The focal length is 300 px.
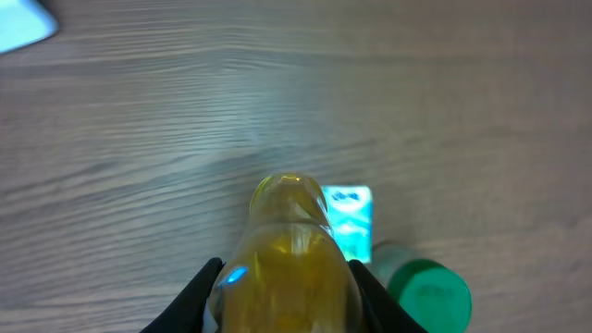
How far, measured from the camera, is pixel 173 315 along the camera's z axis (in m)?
0.061

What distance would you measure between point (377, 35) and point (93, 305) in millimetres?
386

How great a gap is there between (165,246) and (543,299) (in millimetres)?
424

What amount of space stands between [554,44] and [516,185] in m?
0.169

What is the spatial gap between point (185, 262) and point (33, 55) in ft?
0.766

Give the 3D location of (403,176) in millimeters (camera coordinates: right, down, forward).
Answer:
(117, 12, 320)

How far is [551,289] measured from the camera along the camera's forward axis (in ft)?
1.137

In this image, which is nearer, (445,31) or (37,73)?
(37,73)

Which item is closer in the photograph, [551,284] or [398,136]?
[398,136]

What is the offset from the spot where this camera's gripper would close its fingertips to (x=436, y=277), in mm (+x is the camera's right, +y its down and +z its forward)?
(114, 54, 143)

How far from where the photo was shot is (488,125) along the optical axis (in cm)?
33.4

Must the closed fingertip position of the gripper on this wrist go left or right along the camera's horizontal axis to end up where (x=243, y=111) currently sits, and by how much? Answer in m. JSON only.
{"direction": "left", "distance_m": 0.049}

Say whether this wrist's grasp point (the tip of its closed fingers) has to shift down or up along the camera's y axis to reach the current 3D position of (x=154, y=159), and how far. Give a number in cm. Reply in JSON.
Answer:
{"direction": "up", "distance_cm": 4.0}

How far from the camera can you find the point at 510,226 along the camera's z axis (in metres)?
0.338

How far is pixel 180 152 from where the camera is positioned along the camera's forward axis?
288 millimetres

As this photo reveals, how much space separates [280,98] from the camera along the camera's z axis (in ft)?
0.989

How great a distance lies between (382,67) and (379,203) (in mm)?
144

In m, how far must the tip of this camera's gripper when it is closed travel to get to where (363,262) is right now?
0.212

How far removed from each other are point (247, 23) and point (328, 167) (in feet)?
0.541

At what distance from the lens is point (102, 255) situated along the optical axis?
27.9cm

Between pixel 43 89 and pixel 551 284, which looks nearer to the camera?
pixel 43 89

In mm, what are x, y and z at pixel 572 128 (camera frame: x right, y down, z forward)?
(326, -43, 349)

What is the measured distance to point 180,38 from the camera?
288 millimetres

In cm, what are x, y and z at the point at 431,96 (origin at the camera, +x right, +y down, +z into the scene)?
(14.9, -7.4, 32.4)

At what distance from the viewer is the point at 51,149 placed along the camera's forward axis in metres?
0.272
